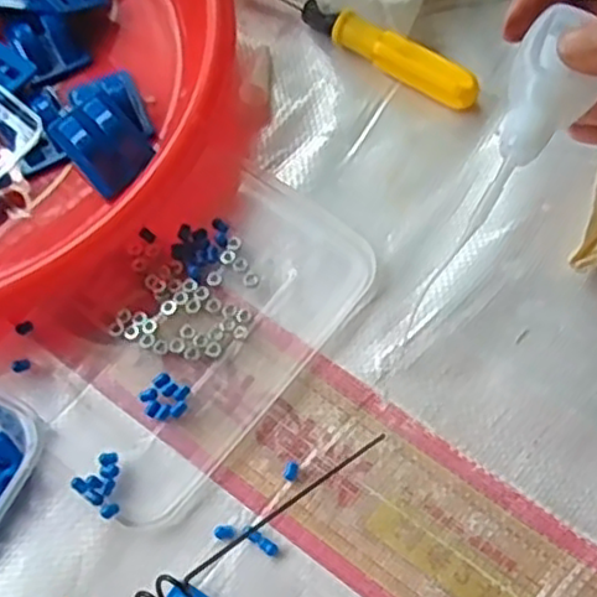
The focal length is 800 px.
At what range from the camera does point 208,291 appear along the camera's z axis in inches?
14.85

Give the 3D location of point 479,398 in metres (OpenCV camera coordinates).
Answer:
(0.081, 0.045, 0.346)

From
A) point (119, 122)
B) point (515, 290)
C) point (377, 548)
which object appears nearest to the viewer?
point (377, 548)

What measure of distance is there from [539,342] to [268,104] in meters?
0.184

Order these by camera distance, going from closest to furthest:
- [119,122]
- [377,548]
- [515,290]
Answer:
[377,548], [515,290], [119,122]

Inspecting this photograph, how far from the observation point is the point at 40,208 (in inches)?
16.20

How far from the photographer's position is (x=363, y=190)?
39.8 cm

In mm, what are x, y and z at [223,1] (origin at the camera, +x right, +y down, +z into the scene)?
(-36, -146, 422)

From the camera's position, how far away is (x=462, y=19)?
17.36 inches

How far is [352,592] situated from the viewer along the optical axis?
0.315 metres

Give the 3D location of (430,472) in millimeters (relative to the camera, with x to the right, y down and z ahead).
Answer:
(57, 75, 334)

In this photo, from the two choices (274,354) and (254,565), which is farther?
(274,354)

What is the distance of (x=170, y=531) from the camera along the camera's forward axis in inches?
13.21

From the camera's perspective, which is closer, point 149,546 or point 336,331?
point 149,546

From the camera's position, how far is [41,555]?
0.340 metres

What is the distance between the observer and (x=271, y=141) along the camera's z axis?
417 millimetres

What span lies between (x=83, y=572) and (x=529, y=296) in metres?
0.231

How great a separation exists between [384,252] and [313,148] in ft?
0.230

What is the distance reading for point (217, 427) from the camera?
353 mm

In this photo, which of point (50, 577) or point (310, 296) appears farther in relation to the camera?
point (310, 296)

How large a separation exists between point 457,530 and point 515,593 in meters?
0.034

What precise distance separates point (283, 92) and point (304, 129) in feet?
0.087

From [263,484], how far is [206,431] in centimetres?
3.6
